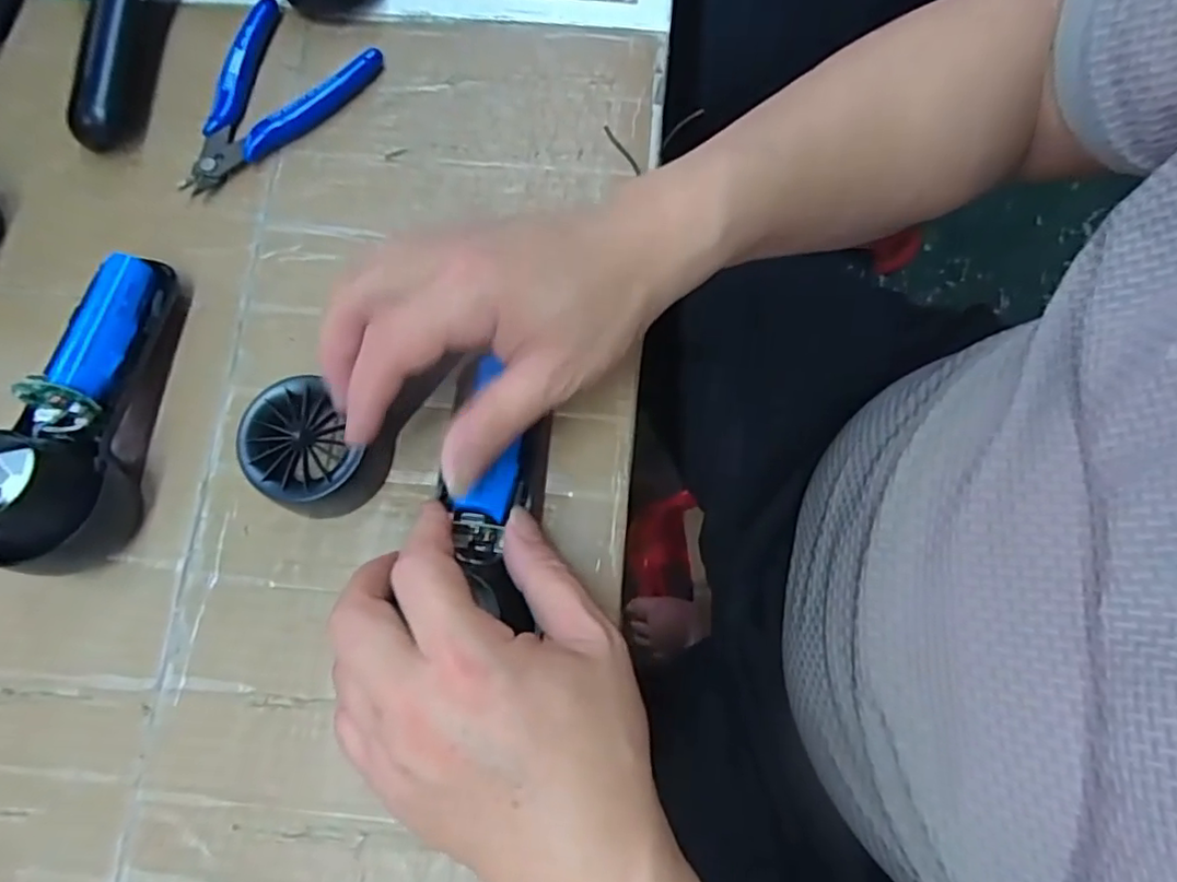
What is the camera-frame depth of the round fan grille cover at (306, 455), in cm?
30.2
